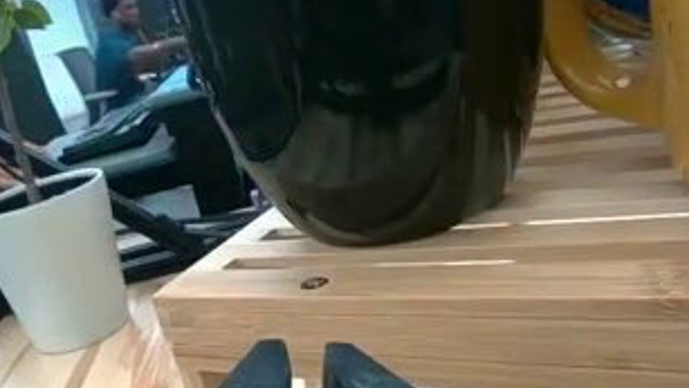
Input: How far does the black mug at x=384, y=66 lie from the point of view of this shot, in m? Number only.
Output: 0.199
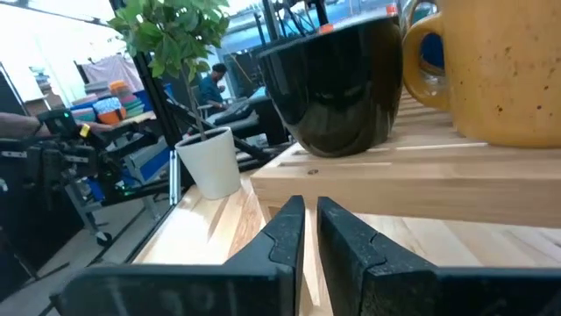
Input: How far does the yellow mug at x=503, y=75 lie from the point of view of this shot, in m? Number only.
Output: 0.155
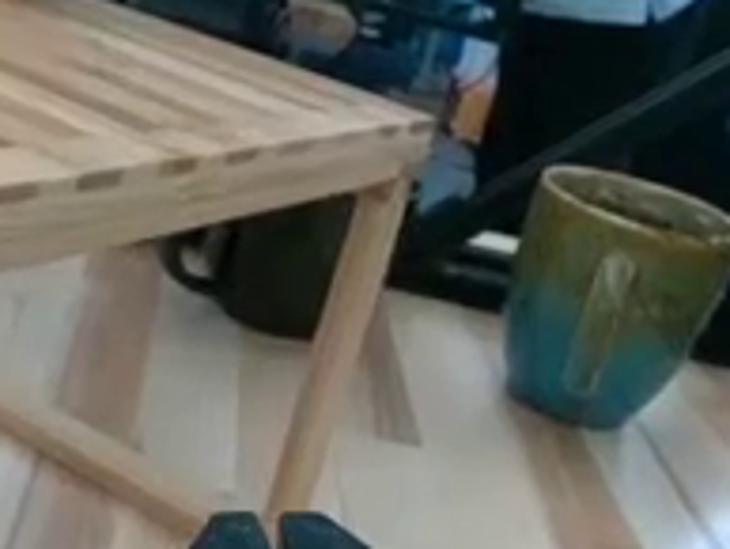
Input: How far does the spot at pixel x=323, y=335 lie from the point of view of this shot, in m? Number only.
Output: 0.419
